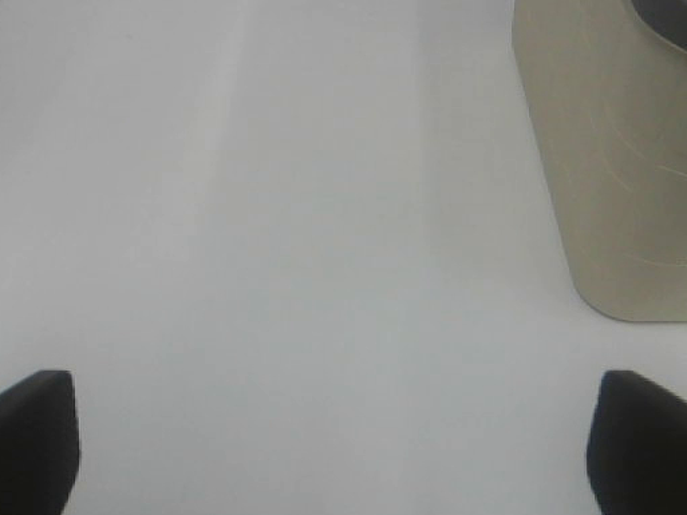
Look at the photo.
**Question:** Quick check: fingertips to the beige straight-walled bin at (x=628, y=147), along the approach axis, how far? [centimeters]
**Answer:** Around 20.8 cm to go.

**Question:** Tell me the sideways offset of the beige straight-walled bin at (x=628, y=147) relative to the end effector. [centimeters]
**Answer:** Approximately 14.3 cm right.

